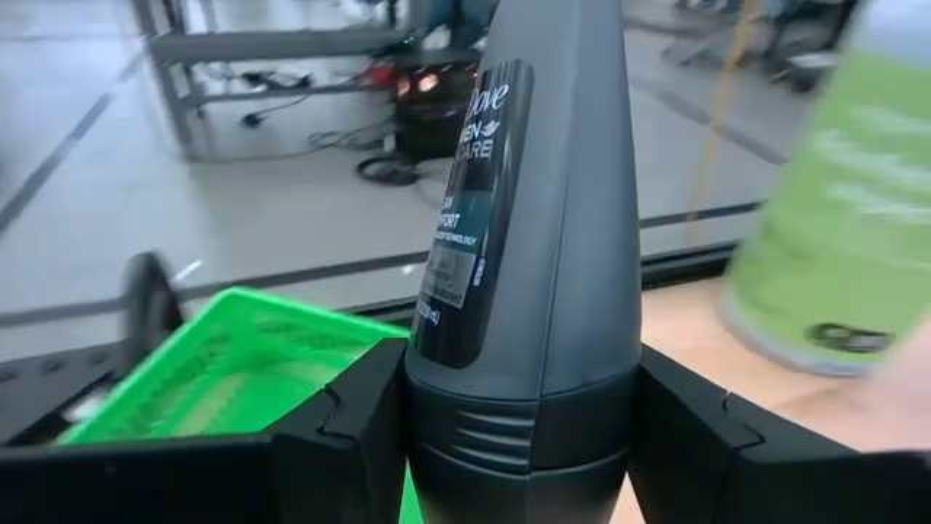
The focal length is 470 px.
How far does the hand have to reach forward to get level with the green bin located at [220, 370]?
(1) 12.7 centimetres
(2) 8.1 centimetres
1
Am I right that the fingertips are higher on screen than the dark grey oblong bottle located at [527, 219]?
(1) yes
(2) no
2
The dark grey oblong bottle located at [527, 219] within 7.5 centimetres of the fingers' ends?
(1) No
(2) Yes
2
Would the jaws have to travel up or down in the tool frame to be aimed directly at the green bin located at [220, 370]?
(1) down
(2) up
1
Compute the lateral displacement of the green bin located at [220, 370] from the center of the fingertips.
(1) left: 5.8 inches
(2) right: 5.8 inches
1
